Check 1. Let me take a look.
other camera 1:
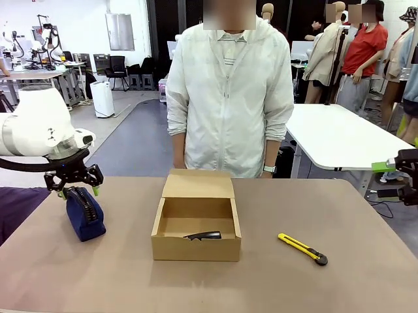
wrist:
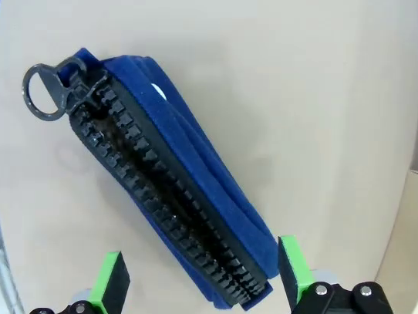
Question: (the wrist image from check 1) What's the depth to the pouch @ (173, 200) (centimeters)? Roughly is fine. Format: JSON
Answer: {"estimate_cm": 16}

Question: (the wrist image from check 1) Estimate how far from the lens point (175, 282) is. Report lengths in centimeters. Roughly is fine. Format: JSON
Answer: {"estimate_cm": 27}

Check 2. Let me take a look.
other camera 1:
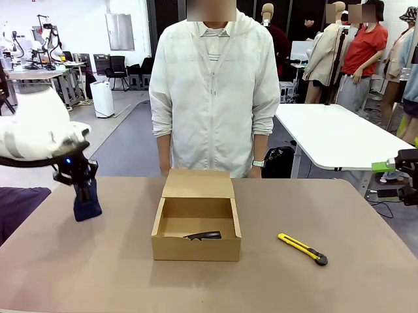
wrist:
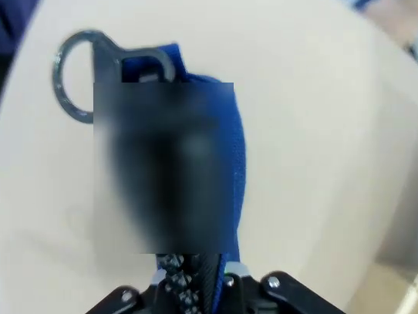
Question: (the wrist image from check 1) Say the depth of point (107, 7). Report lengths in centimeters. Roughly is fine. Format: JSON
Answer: {"estimate_cm": 21}

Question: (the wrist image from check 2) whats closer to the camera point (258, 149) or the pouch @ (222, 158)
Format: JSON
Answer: {"estimate": "pouch @ (222, 158)"}

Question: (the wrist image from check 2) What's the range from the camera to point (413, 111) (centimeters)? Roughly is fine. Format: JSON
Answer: {"estimate_cm": 29}

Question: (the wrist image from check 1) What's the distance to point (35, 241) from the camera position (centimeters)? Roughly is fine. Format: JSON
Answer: {"estimate_cm": 25}

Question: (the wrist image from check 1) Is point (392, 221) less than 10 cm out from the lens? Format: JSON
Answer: {"estimate": false}

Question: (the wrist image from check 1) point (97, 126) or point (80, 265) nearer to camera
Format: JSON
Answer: {"estimate": "point (97, 126)"}

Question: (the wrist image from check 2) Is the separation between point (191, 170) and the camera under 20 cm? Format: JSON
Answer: {"estimate": true}

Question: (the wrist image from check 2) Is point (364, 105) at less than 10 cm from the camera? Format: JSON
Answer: {"estimate": false}

